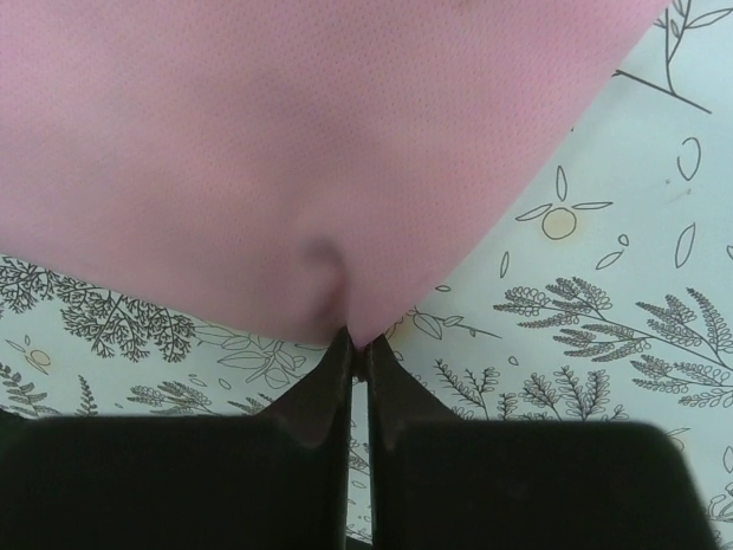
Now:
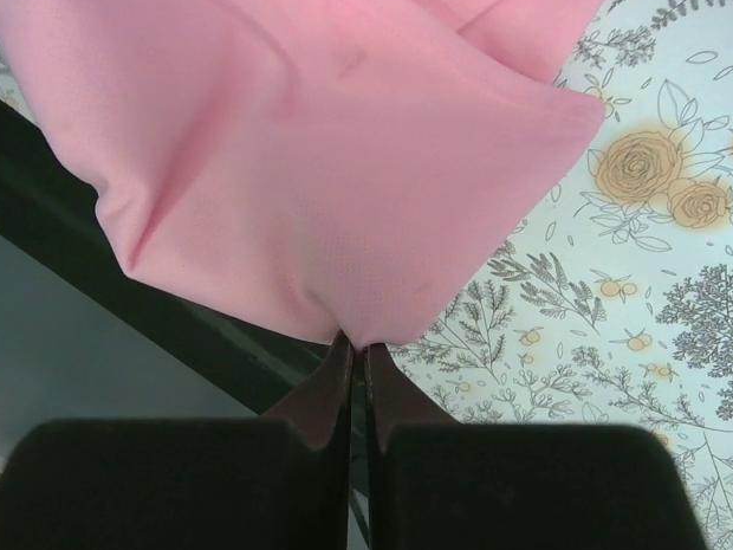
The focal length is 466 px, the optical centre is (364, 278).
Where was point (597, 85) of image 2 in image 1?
out of view
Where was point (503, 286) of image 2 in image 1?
[595, 373]
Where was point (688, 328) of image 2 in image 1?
out of view
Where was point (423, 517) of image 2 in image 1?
on the gripper
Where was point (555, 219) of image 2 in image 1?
[692, 218]
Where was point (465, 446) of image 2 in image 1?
on the gripper
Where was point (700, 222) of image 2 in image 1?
out of view
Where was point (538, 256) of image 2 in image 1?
[663, 301]
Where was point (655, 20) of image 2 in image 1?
out of view
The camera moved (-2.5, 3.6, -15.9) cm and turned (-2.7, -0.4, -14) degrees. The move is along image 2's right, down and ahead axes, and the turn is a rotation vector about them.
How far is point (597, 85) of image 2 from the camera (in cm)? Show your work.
In image 1: out of view, so can't triangulate
Depth ~ 23.9 cm
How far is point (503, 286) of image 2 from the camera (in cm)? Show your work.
In image 1: (595, 373)
Lens distortion: small
With the camera's turn undone = (595, 373) rotated by (2.7, 0.4, 14) degrees = (569, 404)
Parallax in y = 404 - 286 = 118 px
Pixels from centre = 404 - 278 = 126 px
Depth = (focal length * move down - pixels from centre * move ahead) / parallax = (466 * 3.6 - 126 * (-15.9)) / 118 = (1677.6 - (-2003.4)) / 118 = 3681 / 118 = 31.2 cm
